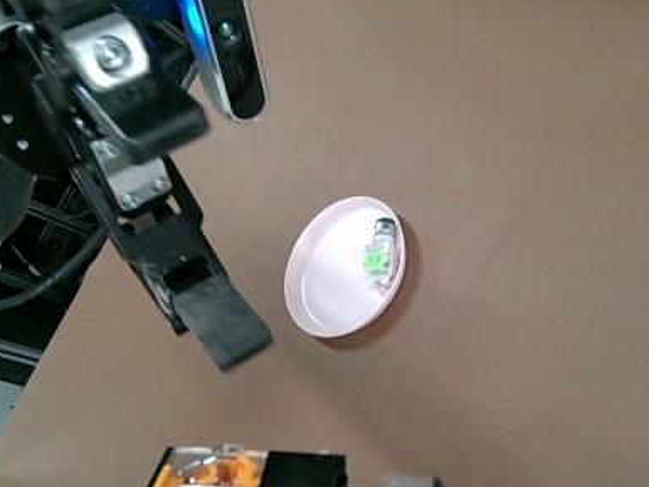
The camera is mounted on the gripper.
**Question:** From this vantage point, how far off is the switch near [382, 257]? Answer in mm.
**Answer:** About 764 millimetres

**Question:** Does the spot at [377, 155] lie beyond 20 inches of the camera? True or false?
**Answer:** True

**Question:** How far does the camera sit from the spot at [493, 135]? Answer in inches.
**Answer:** About 29.7 inches

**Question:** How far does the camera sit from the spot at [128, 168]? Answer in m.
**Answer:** About 0.249 metres

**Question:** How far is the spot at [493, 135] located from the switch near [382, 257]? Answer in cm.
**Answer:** About 19.0 centimetres

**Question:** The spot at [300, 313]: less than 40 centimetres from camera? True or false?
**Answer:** False

